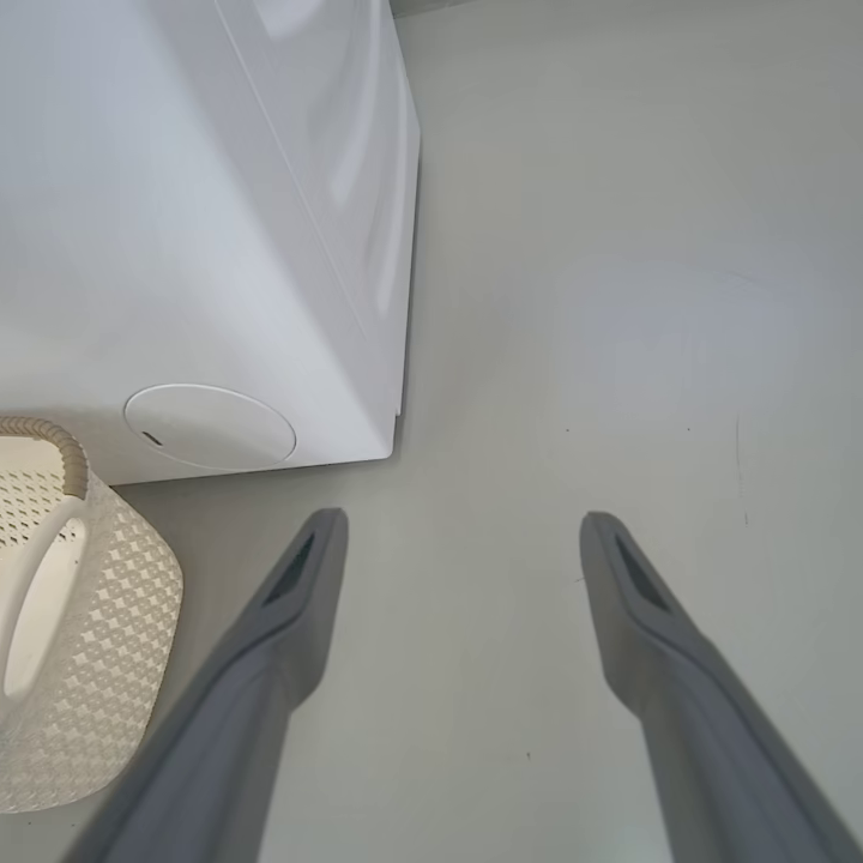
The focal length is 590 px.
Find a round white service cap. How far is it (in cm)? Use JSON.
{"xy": [209, 427], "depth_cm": 38.6}
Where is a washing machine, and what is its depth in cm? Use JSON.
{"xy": [97, 240], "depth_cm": 25.5}
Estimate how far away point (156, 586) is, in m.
0.380
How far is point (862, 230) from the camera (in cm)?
45.2
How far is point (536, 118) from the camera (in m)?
0.624
